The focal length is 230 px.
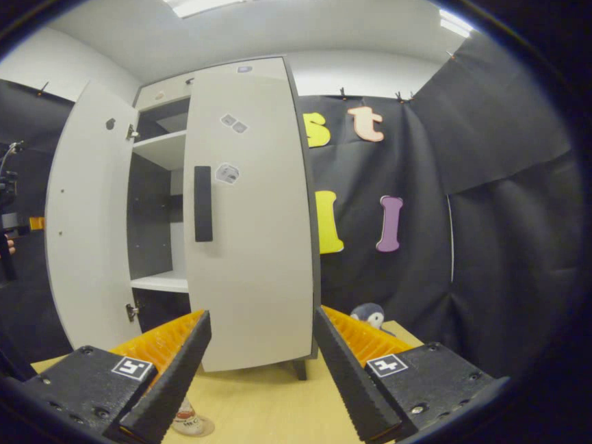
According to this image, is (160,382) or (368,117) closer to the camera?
(160,382)

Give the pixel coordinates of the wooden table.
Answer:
(261, 406)

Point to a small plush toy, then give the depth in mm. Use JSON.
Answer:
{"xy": [367, 314], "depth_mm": 562}

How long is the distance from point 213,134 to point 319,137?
71.4cm

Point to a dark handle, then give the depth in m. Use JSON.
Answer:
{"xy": [203, 204], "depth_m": 0.360}

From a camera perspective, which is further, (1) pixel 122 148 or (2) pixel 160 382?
(1) pixel 122 148

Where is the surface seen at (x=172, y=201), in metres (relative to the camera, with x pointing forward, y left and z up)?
(0.743, 0.470, 0.094)

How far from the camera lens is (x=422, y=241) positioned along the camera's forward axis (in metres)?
0.94

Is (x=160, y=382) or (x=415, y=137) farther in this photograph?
(x=415, y=137)

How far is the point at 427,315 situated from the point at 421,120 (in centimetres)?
117.1

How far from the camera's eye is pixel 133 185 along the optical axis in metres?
0.51

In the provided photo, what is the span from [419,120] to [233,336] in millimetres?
1387

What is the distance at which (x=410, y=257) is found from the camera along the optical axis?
94.2 cm

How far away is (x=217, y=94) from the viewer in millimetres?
400

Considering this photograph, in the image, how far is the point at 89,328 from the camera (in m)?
0.27

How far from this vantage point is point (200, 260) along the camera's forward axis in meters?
0.36

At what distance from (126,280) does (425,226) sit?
1215 millimetres

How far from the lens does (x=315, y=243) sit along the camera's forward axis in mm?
455

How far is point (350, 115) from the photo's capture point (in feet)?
3.32

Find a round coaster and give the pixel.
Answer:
(204, 427)

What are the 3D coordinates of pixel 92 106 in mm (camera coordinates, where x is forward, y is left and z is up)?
(275, 466, 334)
